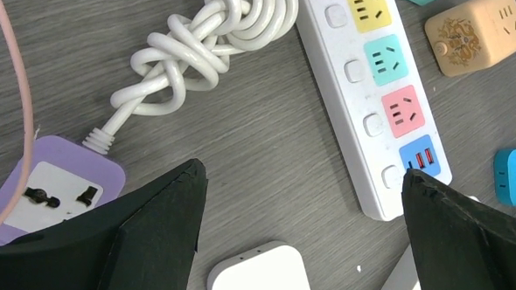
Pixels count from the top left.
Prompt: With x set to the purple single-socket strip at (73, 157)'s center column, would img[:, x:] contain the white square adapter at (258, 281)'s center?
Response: yes

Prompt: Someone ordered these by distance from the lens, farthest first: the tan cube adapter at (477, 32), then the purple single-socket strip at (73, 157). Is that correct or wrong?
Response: correct

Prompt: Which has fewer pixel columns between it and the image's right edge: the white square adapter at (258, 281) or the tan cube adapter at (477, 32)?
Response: the tan cube adapter

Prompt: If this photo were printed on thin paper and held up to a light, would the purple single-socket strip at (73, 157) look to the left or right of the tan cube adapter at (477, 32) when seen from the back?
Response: right

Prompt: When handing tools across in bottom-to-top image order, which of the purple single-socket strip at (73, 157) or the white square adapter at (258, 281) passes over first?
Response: the white square adapter

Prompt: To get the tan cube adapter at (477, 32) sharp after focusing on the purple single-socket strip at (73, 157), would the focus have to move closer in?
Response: no

